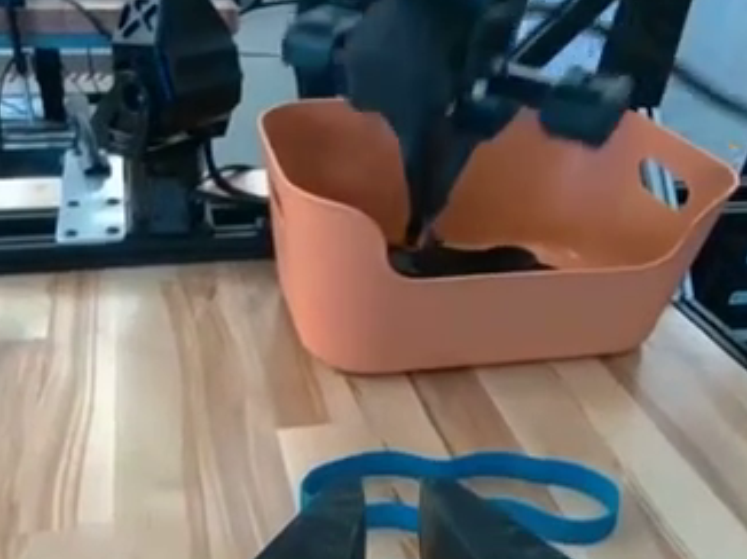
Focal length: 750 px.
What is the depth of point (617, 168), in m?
0.534
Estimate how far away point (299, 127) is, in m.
0.513
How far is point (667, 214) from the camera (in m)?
0.492
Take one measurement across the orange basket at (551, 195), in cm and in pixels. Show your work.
Actual span ≈ 24.6 cm
Edges: (276, 237), (704, 237)
Span in pixels = 704 - 276 = 428 px
